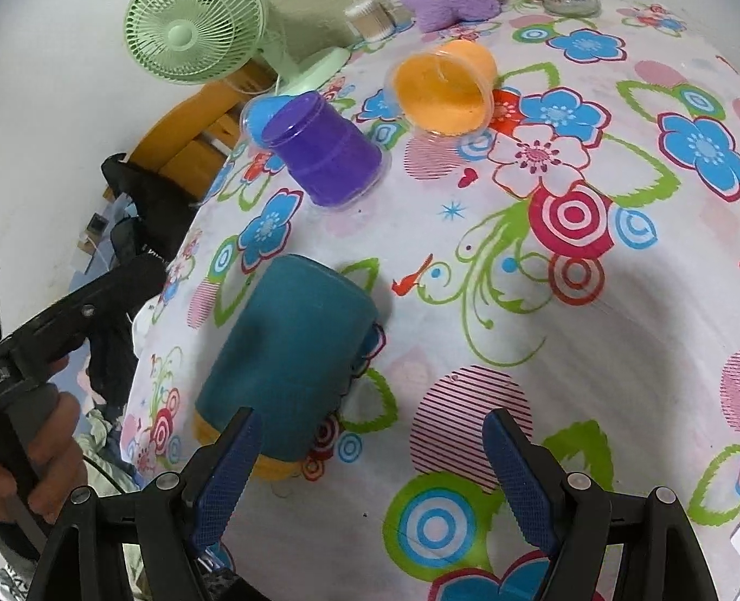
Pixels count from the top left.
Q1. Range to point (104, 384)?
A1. About 828 millimetres.

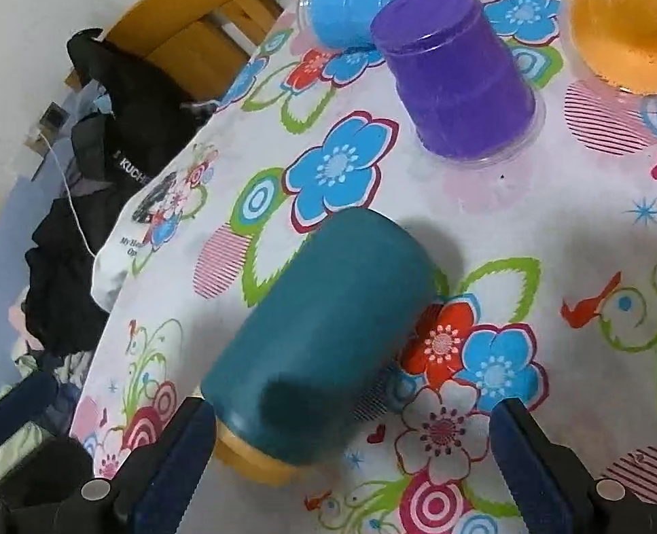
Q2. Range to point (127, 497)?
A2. About 69 millimetres.

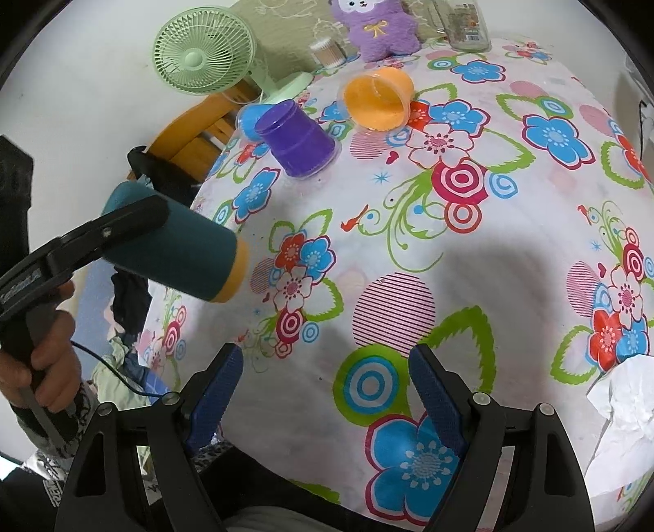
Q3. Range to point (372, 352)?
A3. About 162 millimetres.

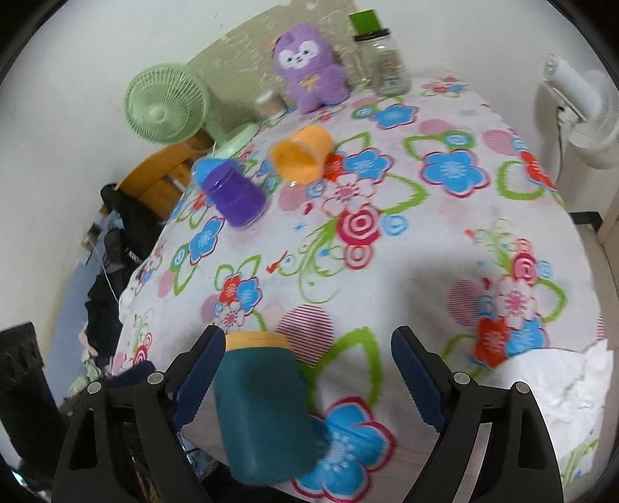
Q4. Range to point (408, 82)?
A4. About 331 millimetres.

